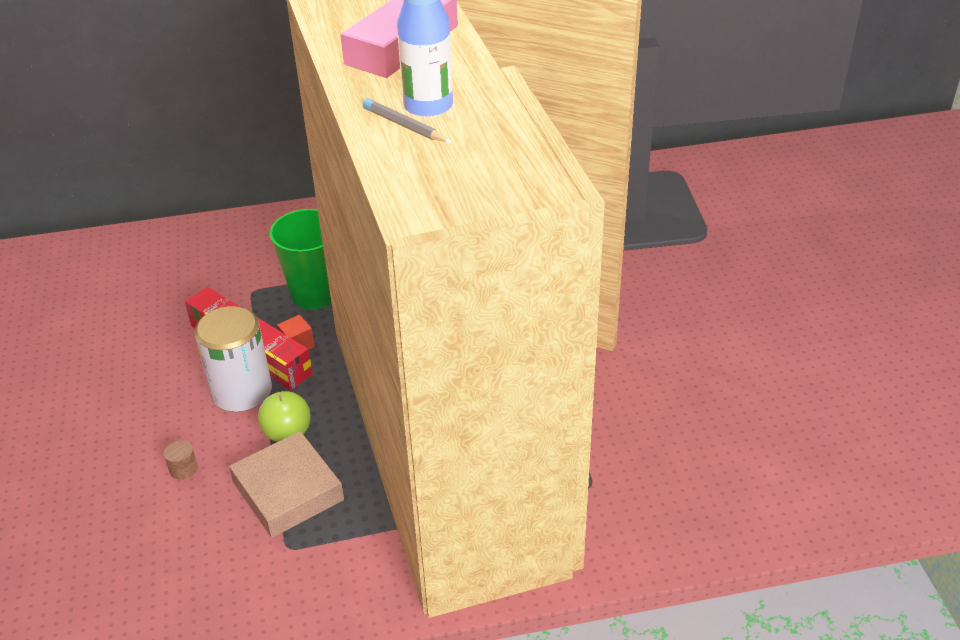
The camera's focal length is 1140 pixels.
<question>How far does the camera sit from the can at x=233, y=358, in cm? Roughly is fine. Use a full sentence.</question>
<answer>In this image, the depth of the can at x=233, y=358 is roughly 130 cm.</answer>
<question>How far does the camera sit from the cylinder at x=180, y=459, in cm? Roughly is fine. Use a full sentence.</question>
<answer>In this image, the depth of the cylinder at x=180, y=459 is roughly 127 cm.</answer>
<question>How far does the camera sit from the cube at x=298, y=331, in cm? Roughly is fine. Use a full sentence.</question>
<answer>In this image, the depth of the cube at x=298, y=331 is roughly 142 cm.</answer>
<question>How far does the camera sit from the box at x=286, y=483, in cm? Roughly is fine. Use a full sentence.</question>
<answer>In this image, the depth of the box at x=286, y=483 is roughly 124 cm.</answer>
